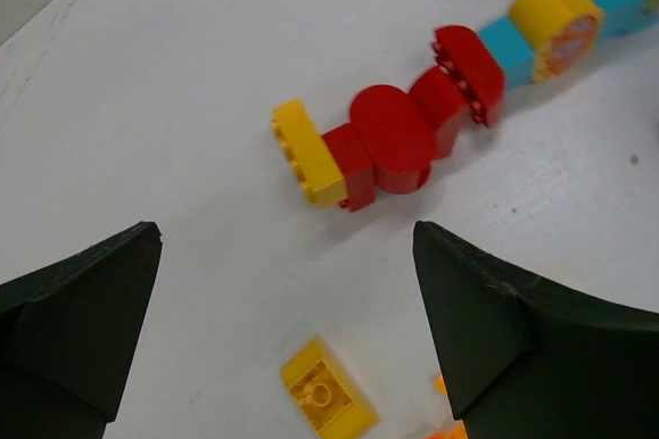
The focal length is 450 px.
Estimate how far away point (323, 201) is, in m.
0.267
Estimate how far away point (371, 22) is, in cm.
34.7
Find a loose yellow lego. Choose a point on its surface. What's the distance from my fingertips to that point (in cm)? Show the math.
Where the fingertips would meet: at (282, 231), depth: about 14.9 cm
Loose yellow lego: at (327, 404), depth: about 26.6 cm
Forward = object depth - fingertip depth = 26.6 - 14.9 = 11.7 cm
Right of the fingertips: about 2.2 cm
Down from the fingertips: about 11.7 cm
Distance = sqrt(forward^2 + right^2 + down^2) = sqrt(11.7^2 + 2.2^2 + 11.7^2) = 16.7 cm
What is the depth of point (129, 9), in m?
0.469
